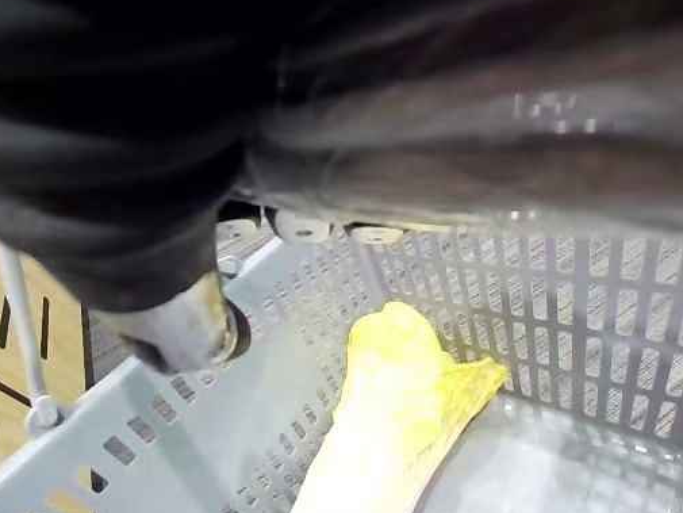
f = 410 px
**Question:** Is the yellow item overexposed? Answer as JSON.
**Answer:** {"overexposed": true}

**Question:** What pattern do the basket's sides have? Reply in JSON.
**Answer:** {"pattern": "grid of slots"}

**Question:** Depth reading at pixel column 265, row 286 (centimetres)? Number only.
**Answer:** 25.0

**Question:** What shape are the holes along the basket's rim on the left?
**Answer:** They are small rounded rectangles.

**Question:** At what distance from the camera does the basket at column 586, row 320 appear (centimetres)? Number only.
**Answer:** 24.5

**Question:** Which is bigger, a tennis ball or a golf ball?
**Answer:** A tennis ball

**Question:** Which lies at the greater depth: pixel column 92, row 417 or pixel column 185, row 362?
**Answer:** pixel column 92, row 417

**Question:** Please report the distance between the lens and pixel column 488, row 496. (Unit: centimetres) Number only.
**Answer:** 27.5

